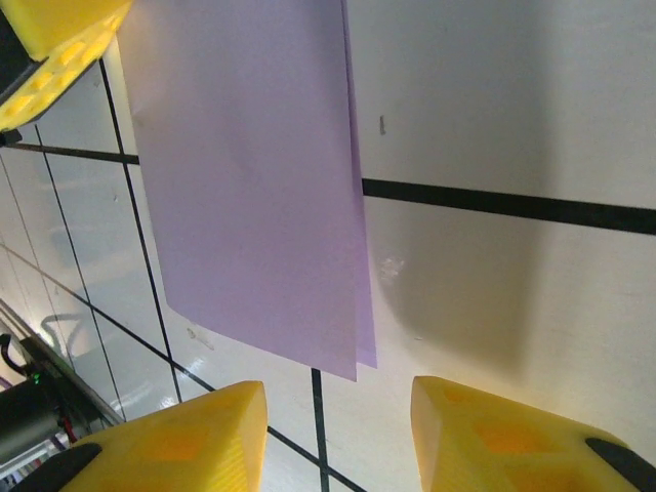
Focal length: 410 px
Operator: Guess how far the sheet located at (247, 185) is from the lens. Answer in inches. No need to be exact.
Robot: 5 in.
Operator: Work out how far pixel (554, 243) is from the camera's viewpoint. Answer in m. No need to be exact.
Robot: 0.07 m.
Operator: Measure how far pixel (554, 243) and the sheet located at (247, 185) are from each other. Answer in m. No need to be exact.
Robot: 0.08 m.
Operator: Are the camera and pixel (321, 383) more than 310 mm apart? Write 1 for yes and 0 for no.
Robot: 0
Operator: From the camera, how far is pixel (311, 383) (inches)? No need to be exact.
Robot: 5 in.
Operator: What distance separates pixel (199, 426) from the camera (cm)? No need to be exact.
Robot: 7 cm.
